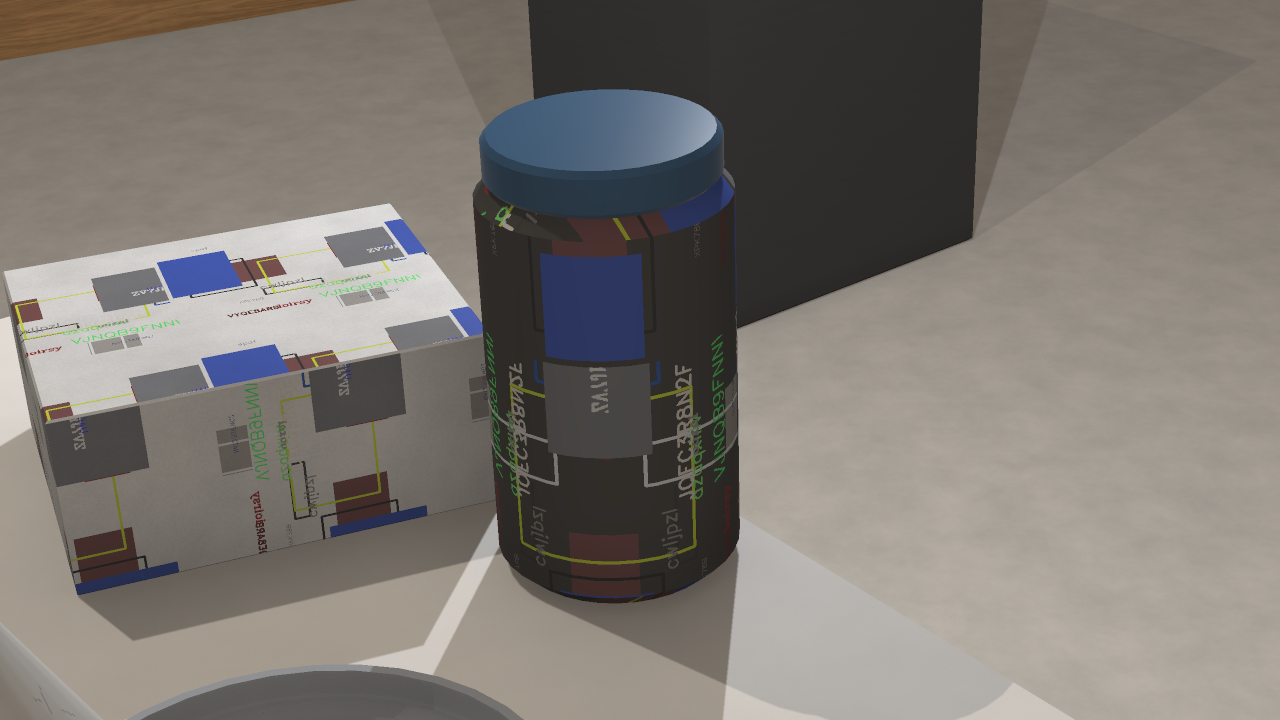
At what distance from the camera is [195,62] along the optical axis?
3.249m

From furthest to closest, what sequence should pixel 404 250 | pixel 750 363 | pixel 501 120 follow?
pixel 750 363 > pixel 404 250 > pixel 501 120

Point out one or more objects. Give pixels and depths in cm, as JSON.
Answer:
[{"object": "box", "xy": [249, 392], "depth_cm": 66.1}]

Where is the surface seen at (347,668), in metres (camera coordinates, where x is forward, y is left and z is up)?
(0.567, 0.081, -0.086)

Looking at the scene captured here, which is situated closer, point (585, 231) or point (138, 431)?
point (585, 231)

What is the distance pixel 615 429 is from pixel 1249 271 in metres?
1.941

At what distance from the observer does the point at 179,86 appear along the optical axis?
3.147m

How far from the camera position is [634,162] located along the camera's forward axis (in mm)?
591

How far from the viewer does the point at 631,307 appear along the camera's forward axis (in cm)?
60.1

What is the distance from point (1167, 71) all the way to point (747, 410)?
4.044ft

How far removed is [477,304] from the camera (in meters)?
2.404

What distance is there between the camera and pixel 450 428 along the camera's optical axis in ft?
2.281

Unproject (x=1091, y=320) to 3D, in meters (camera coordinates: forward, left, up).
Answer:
(2.310, -0.513, 0.045)

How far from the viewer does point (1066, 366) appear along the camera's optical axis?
221.2cm

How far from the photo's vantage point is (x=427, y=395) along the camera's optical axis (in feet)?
2.252

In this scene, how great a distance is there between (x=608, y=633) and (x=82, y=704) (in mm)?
290

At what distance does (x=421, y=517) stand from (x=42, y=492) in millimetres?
141

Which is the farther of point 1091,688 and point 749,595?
point 1091,688
